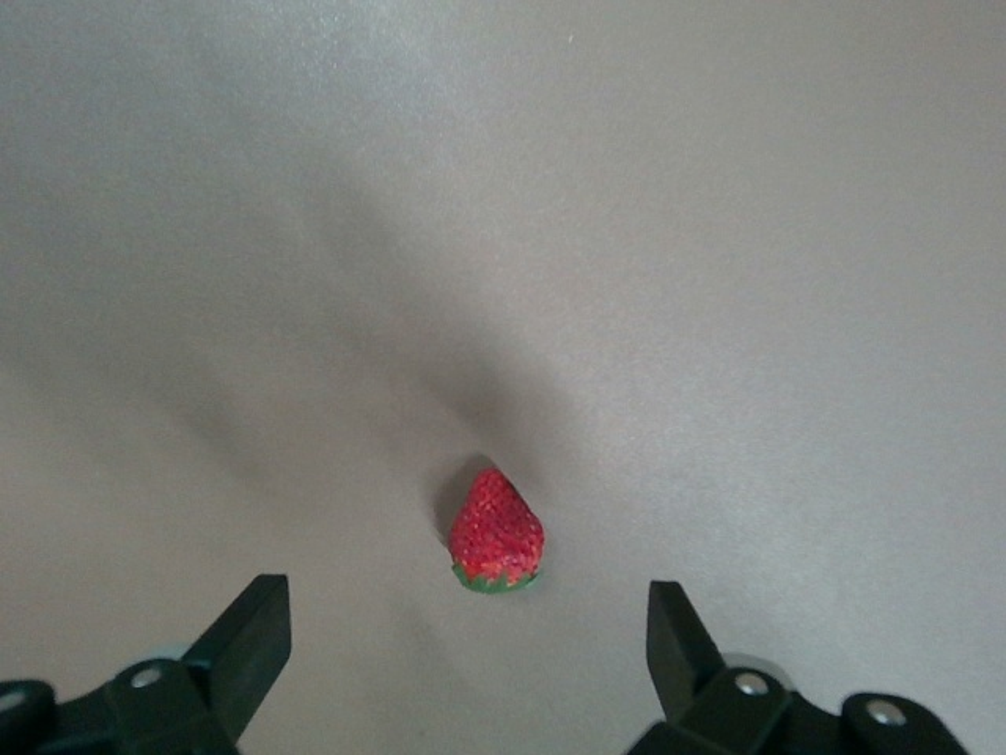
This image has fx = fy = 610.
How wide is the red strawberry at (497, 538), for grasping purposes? 0.029 m
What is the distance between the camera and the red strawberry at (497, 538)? 0.191 m
